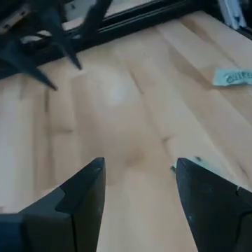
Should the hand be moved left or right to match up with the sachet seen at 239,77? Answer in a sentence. In the photo, the sachet seen at 239,77 is found to the right of the gripper.
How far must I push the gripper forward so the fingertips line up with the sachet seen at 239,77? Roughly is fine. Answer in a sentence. Only counting the approach direction, the sachet seen at 239,77 is forward of the fingertip plane by 17 cm.
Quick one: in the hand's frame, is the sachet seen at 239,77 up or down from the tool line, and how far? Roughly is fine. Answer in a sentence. In the tool frame, the up-or-down offset from the tool line to the sachet seen at 239,77 is 2 cm up.
